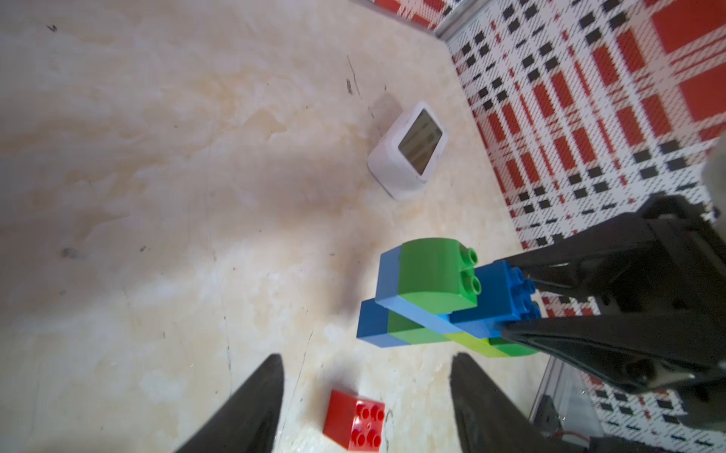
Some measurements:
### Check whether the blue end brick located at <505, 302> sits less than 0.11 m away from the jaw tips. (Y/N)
Y

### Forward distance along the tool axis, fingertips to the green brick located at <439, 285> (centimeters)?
That'd be 4.1 cm.

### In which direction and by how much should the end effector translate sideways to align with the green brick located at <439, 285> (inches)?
Something like 1.5 in right.

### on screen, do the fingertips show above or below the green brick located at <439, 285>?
In the shot, the fingertips are below the green brick located at <439, 285>.

